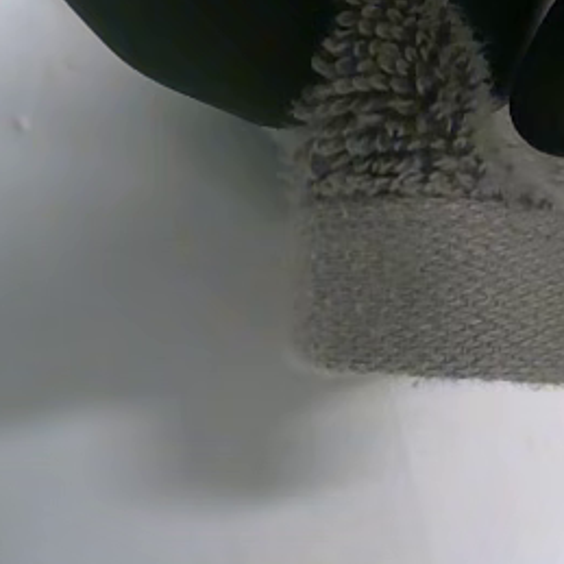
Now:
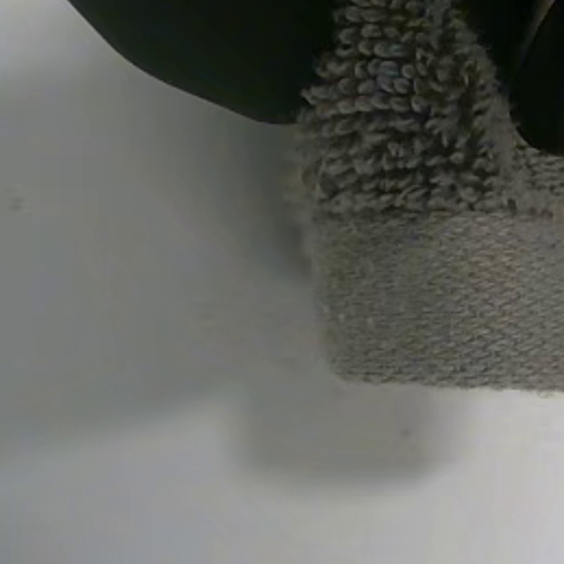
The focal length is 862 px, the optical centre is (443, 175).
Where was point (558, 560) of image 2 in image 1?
out of view
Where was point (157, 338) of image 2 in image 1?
out of view
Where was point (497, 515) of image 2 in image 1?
out of view
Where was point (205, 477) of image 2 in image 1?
out of view
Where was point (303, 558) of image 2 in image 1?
out of view
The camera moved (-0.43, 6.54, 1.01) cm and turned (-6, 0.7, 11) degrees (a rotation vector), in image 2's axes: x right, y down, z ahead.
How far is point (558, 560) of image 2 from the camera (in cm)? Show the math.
Match in image 1: out of view, so can't triangulate
Depth by eye ≈ 15.6 cm
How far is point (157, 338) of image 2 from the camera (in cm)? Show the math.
Match in image 1: out of view, so can't triangulate
Depth by eye ≈ 13.1 cm
